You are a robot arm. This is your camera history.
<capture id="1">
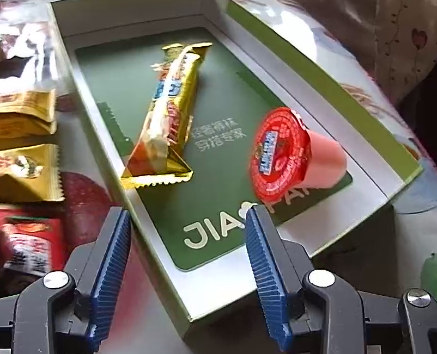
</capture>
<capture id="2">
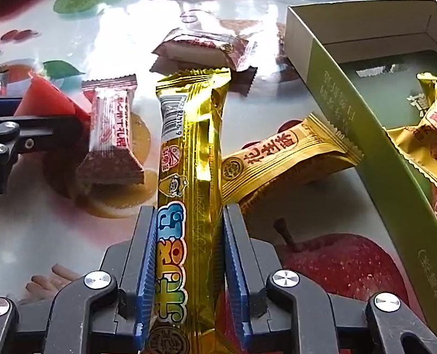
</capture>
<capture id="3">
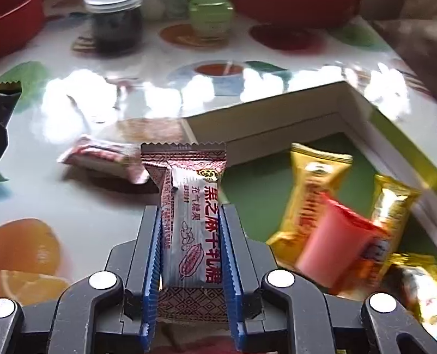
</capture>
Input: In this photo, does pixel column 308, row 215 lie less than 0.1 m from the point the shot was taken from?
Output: No.
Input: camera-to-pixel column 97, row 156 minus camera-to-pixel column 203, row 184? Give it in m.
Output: 0.11 m.
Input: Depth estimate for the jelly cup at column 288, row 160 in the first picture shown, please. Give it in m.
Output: 0.16 m.
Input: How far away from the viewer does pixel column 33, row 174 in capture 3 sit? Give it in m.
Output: 0.23 m.
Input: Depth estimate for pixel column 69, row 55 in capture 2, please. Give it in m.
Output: 0.23 m.
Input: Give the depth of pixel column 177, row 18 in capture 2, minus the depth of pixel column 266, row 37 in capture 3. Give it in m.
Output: -0.13 m.
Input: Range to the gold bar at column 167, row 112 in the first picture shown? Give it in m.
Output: 0.17 m.
